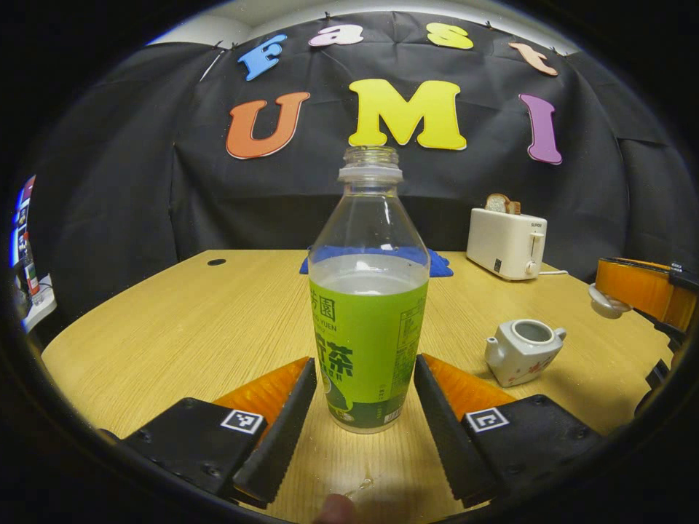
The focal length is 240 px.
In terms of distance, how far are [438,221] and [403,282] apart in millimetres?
564

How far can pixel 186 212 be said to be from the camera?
2.261ft

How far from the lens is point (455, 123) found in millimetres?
498

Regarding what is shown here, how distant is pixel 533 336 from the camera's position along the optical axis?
15.9 cm

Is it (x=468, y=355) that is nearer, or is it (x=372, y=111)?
(x=468, y=355)

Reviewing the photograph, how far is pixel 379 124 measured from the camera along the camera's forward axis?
0.545 meters

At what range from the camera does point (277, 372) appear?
11.7 cm

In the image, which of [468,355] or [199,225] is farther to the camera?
[199,225]

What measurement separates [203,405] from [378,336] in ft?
0.297

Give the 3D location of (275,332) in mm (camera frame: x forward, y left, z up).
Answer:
(267, 93, -98)

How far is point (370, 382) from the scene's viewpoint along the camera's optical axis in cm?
10.6

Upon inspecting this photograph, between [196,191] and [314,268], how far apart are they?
832mm

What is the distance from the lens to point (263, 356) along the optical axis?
0.721ft

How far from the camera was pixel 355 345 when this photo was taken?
10.0 cm

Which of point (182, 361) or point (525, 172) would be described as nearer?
point (182, 361)

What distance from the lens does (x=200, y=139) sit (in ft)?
1.996

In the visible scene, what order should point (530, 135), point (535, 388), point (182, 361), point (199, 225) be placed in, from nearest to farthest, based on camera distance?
point (535, 388), point (182, 361), point (530, 135), point (199, 225)

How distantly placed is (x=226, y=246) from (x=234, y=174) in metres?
0.276

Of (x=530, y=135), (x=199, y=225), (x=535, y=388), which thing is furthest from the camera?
(x=199, y=225)

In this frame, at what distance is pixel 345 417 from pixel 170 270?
60.2 centimetres

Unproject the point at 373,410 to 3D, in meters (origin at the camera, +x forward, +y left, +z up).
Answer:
(0.113, -0.013, -0.101)

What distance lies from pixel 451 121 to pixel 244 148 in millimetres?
638

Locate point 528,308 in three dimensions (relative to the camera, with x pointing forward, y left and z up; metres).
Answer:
(0.294, -0.293, -0.085)
